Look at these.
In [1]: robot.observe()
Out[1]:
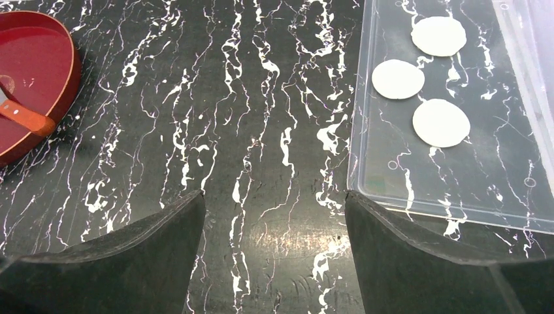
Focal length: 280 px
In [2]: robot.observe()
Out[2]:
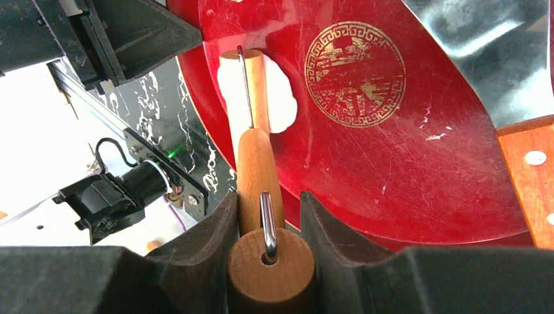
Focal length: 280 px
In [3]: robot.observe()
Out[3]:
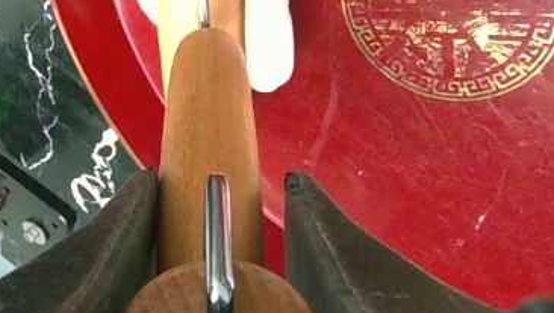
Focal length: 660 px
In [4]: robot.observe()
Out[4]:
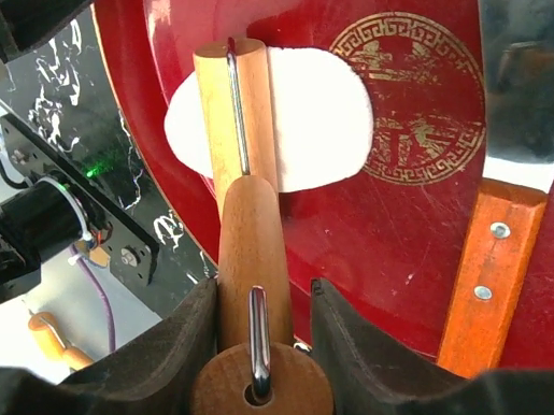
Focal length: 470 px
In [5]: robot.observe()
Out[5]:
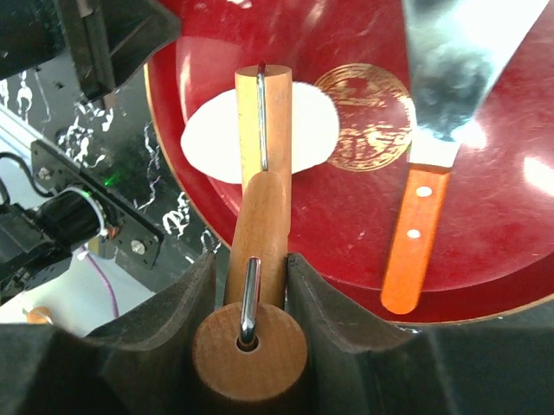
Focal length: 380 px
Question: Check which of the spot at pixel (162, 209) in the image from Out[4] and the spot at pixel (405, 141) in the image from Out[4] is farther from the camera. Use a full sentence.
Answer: Of the pair the spot at pixel (162, 209) in the image from Out[4] and the spot at pixel (405, 141) in the image from Out[4], the one farther out is the spot at pixel (162, 209) in the image from Out[4].

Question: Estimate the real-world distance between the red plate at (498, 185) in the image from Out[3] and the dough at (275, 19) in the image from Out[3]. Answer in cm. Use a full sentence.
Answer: A straight line from the red plate at (498, 185) in the image from Out[3] to the dough at (275, 19) in the image from Out[3] would be 10.0 centimeters long.

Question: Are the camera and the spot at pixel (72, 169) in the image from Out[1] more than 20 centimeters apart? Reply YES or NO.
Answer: YES

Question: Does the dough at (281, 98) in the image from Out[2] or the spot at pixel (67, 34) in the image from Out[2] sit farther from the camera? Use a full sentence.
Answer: Of the dough at (281, 98) in the image from Out[2] and the spot at pixel (67, 34) in the image from Out[2], the more distant from the viewpoint is the dough at (281, 98) in the image from Out[2].

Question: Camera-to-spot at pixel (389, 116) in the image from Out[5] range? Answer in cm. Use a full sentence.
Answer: From where the picture was taken, the spot at pixel (389, 116) in the image from Out[5] is about 23.4 centimeters away.

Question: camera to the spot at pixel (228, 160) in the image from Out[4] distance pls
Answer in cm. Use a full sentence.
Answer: The scene depth at the spot at pixel (228, 160) in the image from Out[4] is 20.7 centimeters.

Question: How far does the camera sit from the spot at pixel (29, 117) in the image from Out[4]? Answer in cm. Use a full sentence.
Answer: Measured from the camera, the spot at pixel (29, 117) in the image from Out[4] is 40.0 centimeters away.

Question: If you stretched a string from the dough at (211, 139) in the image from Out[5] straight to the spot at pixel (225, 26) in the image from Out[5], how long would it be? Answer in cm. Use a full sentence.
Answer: The straight-line distance between the dough at (211, 139) in the image from Out[5] and the spot at pixel (225, 26) in the image from Out[5] is 8.2 centimeters.

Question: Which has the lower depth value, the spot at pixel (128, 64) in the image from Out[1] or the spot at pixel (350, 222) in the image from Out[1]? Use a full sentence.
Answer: Between the spot at pixel (128, 64) in the image from Out[1] and the spot at pixel (350, 222) in the image from Out[1], the lens is nearest to the spot at pixel (350, 222) in the image from Out[1].

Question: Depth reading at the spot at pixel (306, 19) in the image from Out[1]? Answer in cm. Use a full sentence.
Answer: The depth of the spot at pixel (306, 19) in the image from Out[1] is 43.3 centimeters.

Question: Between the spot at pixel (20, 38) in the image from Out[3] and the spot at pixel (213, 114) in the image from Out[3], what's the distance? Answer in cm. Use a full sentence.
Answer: The direct distance between the spot at pixel (20, 38) in the image from Out[3] and the spot at pixel (213, 114) in the image from Out[3] works out to 21.6 centimeters.

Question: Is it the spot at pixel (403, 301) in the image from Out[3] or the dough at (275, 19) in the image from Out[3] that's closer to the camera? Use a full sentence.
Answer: Between the spot at pixel (403, 301) in the image from Out[3] and the dough at (275, 19) in the image from Out[3], the lens is nearest to the spot at pixel (403, 301) in the image from Out[3].

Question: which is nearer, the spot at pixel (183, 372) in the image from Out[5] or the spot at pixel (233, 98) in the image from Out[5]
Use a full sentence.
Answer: Measured from the camera, the closer of the spot at pixel (183, 372) in the image from Out[5] and the spot at pixel (233, 98) in the image from Out[5] is the spot at pixel (183, 372) in the image from Out[5].

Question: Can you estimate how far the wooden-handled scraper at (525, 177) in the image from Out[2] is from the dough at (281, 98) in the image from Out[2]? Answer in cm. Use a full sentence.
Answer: From the dough at (281, 98) in the image from Out[2] to the wooden-handled scraper at (525, 177) in the image from Out[2] it is 15.4 centimeters.

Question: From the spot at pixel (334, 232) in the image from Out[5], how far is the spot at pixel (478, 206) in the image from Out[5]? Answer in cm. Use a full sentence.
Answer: Going straight from the spot at pixel (334, 232) in the image from Out[5] to the spot at pixel (478, 206) in the image from Out[5] covers 10.2 centimeters.

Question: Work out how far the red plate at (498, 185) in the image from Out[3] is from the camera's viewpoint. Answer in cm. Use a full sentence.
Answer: The red plate at (498, 185) in the image from Out[3] appears at a camera distance of 24.1 centimeters.

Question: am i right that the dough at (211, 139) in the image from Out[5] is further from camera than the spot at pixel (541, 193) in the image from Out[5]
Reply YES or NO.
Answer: YES

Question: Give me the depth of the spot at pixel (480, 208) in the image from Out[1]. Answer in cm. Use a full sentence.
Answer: Relative to the camera, the spot at pixel (480, 208) in the image from Out[1] sits at a depth of 30.1 centimeters.

